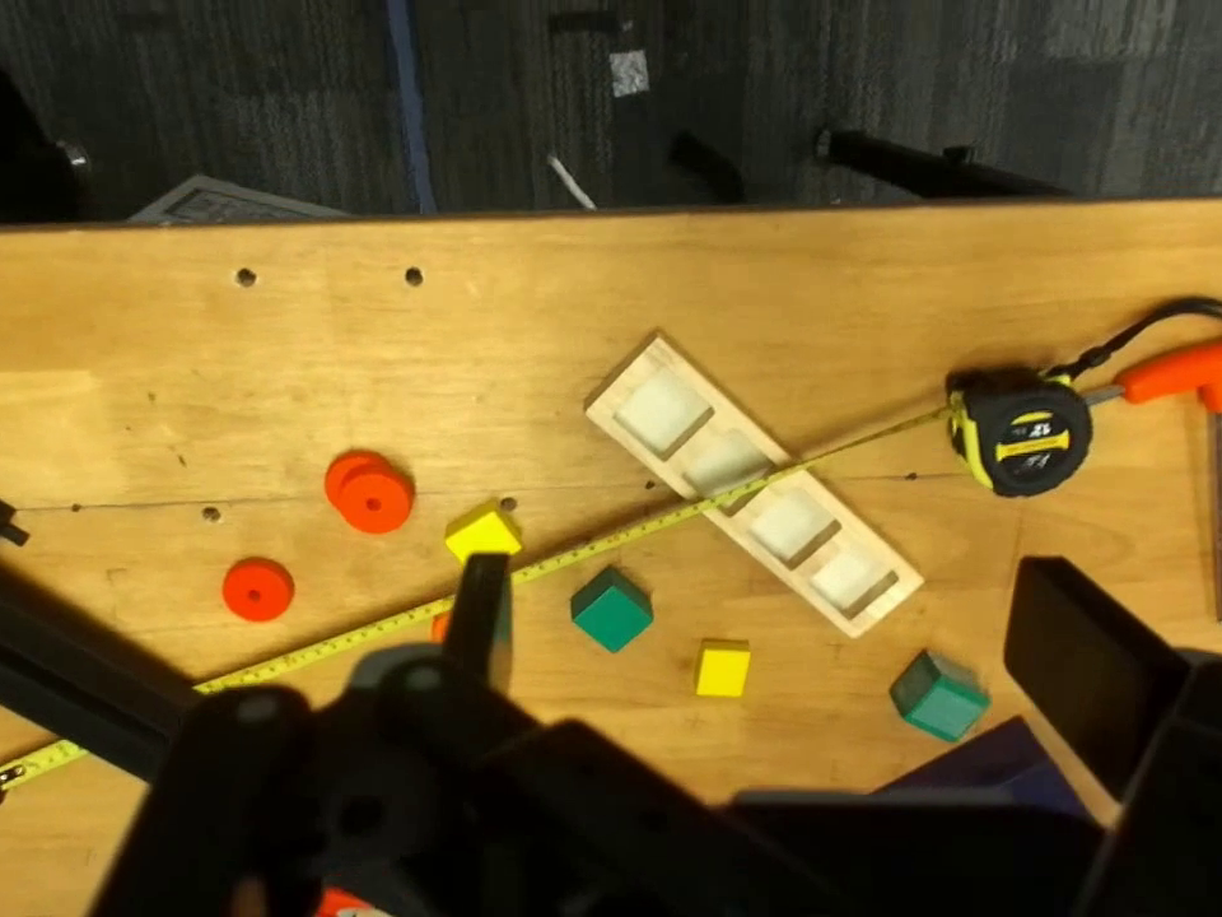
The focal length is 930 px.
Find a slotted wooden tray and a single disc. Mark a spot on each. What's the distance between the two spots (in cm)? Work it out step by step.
Slotted wooden tray: pixel (794, 525), depth: about 51.6 cm
Single disc: pixel (260, 590), depth: about 50.9 cm
Difference in the image plane: about 29.5 cm
Depth difference = 51.6 - 50.9 = 0.7 cm
Total distance = sqrt(difference in the image plane^2 + depth difference^2) = sqrt(29.5^2 + 0.7^2) = 29.5 cm
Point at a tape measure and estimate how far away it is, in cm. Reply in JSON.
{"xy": [1025, 433], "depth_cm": 46.7}
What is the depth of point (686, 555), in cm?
52.5
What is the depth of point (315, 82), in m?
1.25
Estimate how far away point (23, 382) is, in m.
0.47
